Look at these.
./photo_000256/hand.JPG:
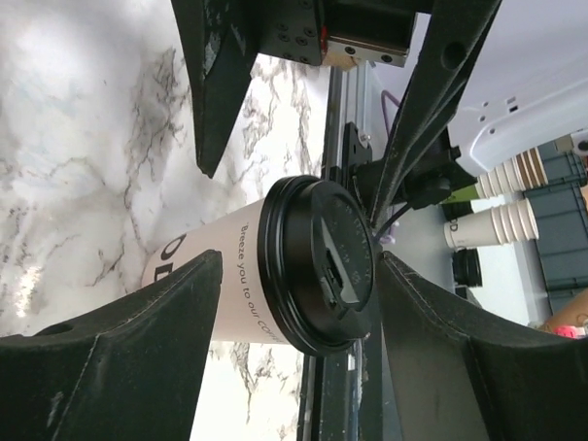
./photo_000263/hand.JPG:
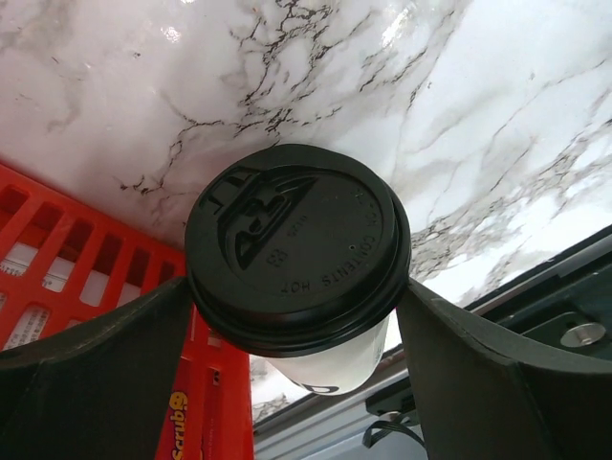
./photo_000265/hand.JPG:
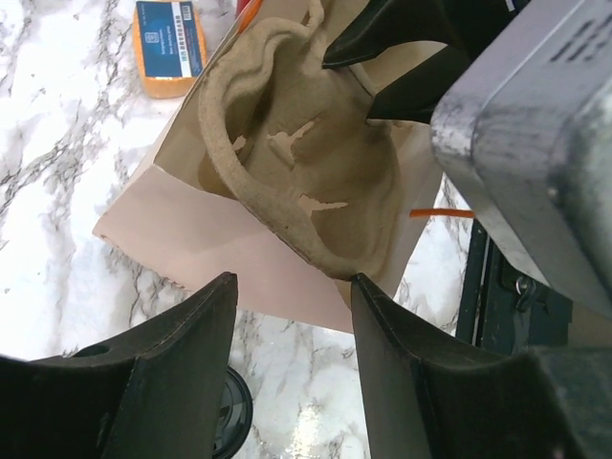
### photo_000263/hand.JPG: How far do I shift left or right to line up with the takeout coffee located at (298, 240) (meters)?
0.003 to the right

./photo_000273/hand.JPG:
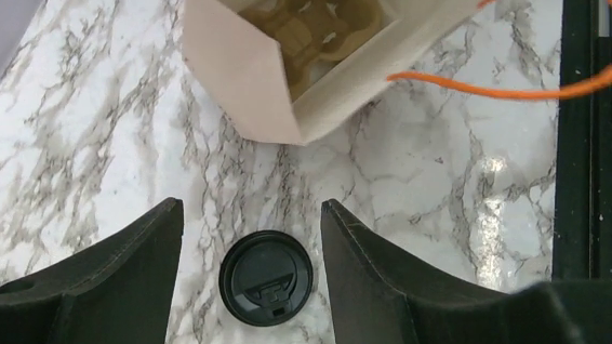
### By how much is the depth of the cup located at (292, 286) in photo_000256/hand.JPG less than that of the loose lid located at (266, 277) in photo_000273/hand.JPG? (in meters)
0.255

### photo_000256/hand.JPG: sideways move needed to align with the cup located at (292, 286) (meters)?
0.003 to the left

